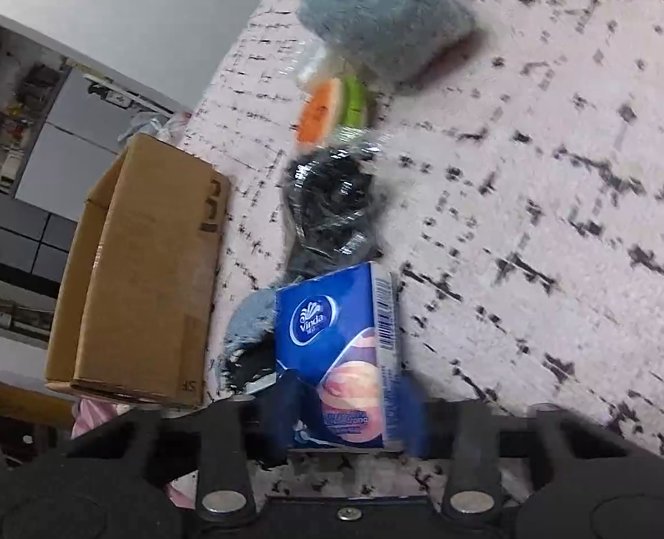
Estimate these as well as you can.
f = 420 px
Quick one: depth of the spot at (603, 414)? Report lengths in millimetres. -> It's roughly 97 mm from the lens.
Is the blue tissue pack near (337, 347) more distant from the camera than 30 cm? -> no
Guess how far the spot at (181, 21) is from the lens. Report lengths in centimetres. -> The depth is 115.5 cm.
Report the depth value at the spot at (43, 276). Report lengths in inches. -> That's 101.5 in.
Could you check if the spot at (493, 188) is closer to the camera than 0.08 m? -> no
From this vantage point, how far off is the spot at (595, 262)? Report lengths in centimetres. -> Estimated at 11.3 cm.
